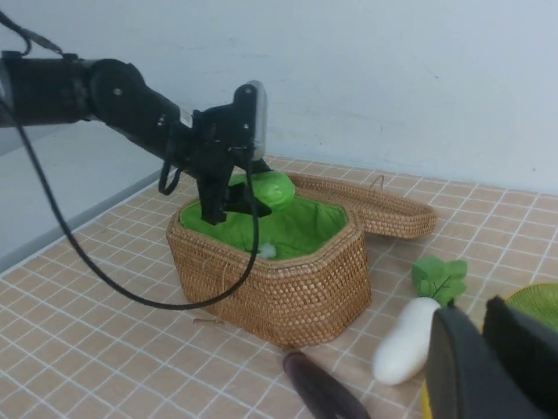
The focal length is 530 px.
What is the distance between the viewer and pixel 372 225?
70.6 cm

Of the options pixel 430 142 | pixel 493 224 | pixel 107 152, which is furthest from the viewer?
pixel 107 152

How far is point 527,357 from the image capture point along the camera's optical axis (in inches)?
3.53

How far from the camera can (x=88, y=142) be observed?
1474 mm

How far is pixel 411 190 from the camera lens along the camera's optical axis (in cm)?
94.5

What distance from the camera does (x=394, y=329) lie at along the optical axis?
0.579 meters

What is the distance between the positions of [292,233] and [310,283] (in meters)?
0.177

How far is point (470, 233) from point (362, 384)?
32.9 cm

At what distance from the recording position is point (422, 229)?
2.416 ft

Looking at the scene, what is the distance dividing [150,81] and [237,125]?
90.3cm

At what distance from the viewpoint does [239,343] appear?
26.42 inches

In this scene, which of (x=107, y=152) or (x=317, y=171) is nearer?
(x=317, y=171)

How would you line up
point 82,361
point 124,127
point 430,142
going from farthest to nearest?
point 430,142 → point 82,361 → point 124,127

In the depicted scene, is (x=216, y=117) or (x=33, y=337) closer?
(x=216, y=117)

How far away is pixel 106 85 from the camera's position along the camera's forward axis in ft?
1.550

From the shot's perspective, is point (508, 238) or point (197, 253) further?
point (508, 238)

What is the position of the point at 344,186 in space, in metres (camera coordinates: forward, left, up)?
(0.873, -0.108, 0.038)

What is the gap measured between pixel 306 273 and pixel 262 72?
0.646m

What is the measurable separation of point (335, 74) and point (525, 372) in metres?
0.966

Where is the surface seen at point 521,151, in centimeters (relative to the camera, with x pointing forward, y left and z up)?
(86.9, -39.2, 9.4)

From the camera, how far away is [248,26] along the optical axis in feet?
3.526

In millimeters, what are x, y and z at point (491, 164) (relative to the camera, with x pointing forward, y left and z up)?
(911, -361, 77)

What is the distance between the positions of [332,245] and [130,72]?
0.281 meters
